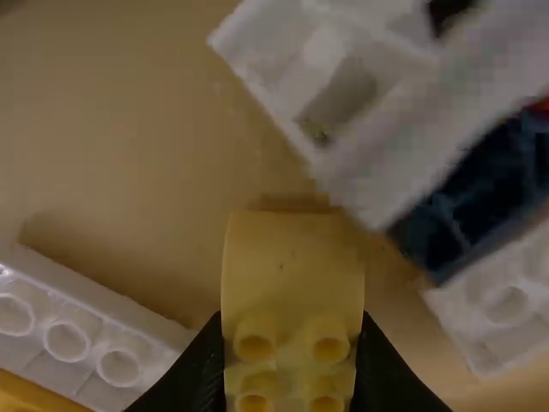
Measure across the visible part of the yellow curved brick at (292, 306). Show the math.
Actual size ≈ 3.2 cm
Opposite edges: (220, 306), (364, 306)
Size in pixels = 364 - 220 = 144 px
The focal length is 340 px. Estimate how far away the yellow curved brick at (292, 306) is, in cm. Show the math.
Depth = focal length * actual size / size in pixels = 340 * 3.2 / 144 = 7.6 cm
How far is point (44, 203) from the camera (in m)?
0.10
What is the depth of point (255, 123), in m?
0.09
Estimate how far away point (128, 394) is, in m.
0.10
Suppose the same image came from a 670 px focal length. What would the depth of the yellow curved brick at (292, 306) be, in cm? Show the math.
Depth = focal length * actual size / size in pixels = 670 * 3.2 / 144 = 14.9 cm
